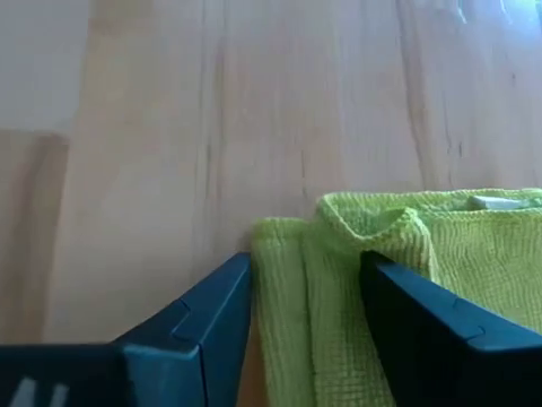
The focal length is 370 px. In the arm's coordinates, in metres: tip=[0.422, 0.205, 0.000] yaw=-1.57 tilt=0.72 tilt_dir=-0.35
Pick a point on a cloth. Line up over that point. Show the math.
Cloth: pixel (533, 258)
Going straight down, the gripper lands at: (307, 267)
Offset right in the picture ≈ 0.090 m
Offset up in the picture ≈ 0.007 m
Picture right, in the arm's axes = (cos(yaw), sin(yaw)) = (cos(-1.57), sin(-1.57)) = (0.001, -1.000)
Picture up, in the arm's axes = (-sin(yaw), cos(yaw)) = (1.000, 0.001)
Move = offset right * picture right + offset up * picture up = 0.090 * (0.001, -1.000) + 0.007 * (1.000, 0.001) = (0.007, -0.090) m
Goal = tip + move = (0.422, 0.205) + (0.007, -0.090) = (0.429, 0.115) m
Length of the move = sqrt(0.007^2 + (-0.090)^2) = 0.090 m
Already lined up (within 0.02 m)? 0.090 >= 0.02, so no
